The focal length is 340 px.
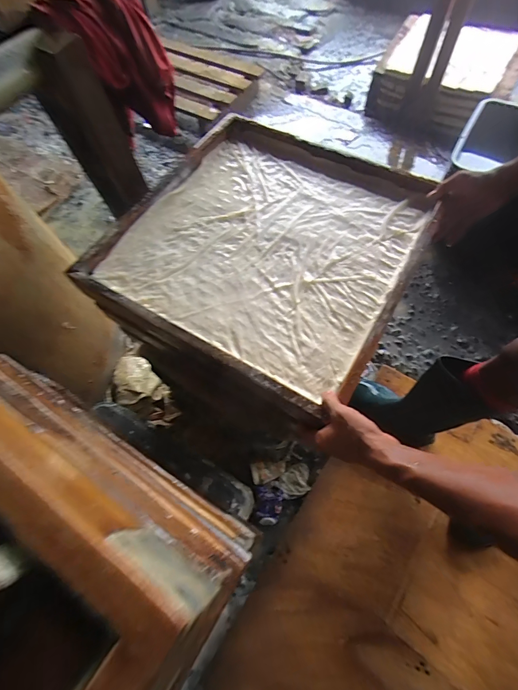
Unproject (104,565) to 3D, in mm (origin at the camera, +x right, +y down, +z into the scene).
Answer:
(-59, 85, 140)

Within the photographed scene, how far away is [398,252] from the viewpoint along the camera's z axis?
59.3 cm

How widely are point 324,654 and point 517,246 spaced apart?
135.3 centimetres

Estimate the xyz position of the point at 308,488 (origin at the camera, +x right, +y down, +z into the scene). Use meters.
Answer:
(0.145, 0.404, 0.976)

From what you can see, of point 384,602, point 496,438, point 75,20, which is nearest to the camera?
point 75,20

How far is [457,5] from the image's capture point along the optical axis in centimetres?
120.2

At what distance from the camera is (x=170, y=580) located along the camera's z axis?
148 mm

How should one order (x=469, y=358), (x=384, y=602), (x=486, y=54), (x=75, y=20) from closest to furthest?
(x=75, y=20)
(x=384, y=602)
(x=469, y=358)
(x=486, y=54)

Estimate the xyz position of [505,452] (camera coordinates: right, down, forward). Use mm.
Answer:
(687, 297, 921)

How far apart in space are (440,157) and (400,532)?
60.60 inches

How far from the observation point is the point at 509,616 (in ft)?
2.617

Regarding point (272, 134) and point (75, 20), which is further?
point (272, 134)

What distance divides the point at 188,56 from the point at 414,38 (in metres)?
1.288

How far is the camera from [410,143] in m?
1.523

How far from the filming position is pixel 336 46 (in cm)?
212.7

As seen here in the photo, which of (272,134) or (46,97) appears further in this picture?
(272,134)

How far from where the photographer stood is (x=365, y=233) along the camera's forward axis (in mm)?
612

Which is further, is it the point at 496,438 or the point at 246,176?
the point at 496,438

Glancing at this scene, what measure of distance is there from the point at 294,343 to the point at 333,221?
0.883ft

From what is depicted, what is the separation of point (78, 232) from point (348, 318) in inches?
53.84

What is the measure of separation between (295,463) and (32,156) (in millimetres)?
1873

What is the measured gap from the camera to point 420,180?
63.7 cm

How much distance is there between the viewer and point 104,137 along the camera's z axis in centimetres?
72.1
